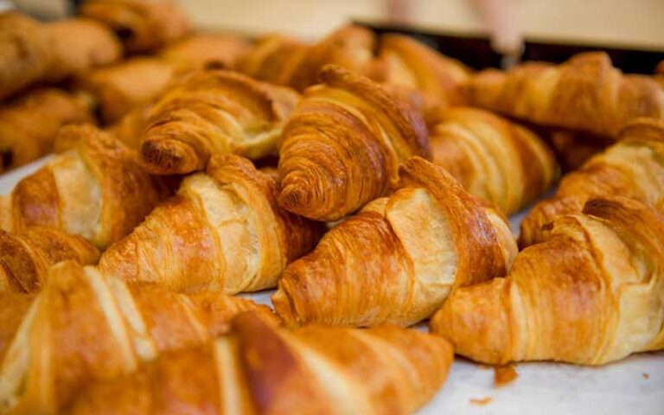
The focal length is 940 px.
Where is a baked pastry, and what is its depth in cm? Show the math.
Pixel: (399, 256)
Opposite edges: (276, 309), (497, 213)
Size in pixels = √((497 − 276)² + (309 − 213)²) = 241 px
Real size ≈ 10.5 cm
Depth = focal length × real size / size in pixels = 940 × 10.5 / 241 = 41.0 cm
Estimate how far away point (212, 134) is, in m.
0.464
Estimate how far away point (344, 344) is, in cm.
35.4
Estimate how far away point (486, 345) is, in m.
0.387
